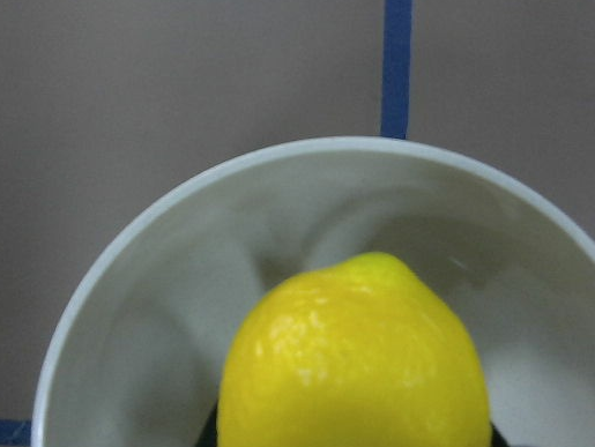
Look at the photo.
**Question:** Identify the one closer to the camera: the surface at (27, 217) or the surface at (310, 382).
**Answer:** The surface at (310, 382).

